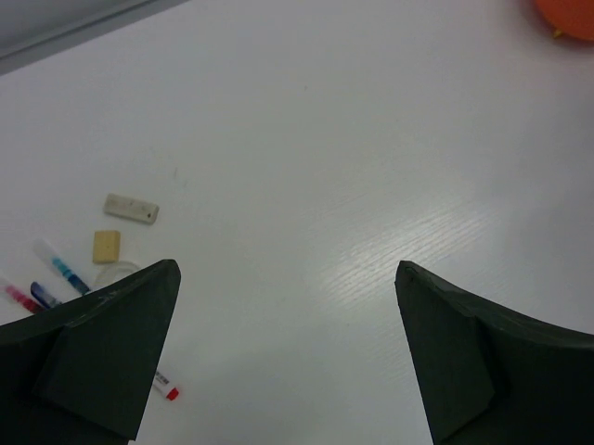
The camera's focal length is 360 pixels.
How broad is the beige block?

1.0 inches.

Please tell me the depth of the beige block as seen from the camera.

14.4 inches.

